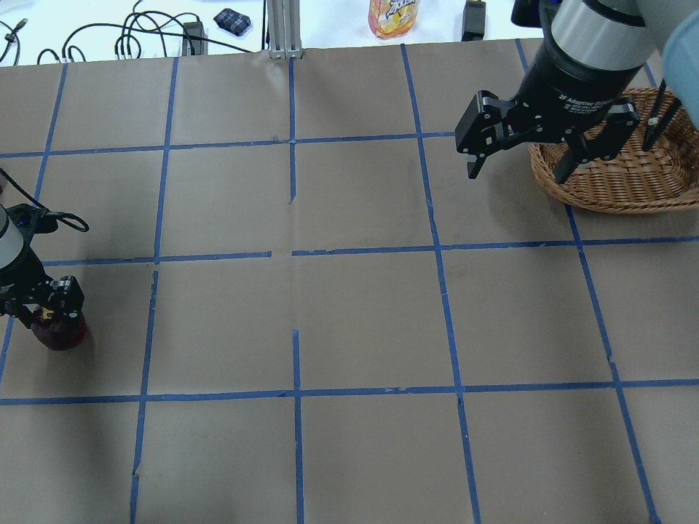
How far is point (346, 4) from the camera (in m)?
1.234
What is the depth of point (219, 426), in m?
0.771
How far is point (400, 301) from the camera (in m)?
0.836
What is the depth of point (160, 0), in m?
1.286
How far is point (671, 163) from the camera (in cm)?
90.0
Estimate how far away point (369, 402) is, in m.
0.775
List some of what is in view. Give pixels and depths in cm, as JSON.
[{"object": "aluminium frame post", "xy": [285, 41], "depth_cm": 102.7}, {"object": "dark blue checkered pouch", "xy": [234, 22], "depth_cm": 120.6}, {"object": "orange juice bottle", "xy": [387, 19], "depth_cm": 114.3}, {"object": "black power adapter", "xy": [474, 13], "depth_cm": 116.1}]
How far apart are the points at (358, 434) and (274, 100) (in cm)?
65.8
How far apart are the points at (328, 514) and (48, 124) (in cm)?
89.5
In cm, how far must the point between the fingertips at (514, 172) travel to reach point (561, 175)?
4.6
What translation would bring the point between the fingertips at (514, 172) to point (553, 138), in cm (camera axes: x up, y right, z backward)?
2.0, 0.5, 7.0
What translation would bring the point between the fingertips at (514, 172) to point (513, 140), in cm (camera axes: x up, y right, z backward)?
1.8, -3.2, 6.9
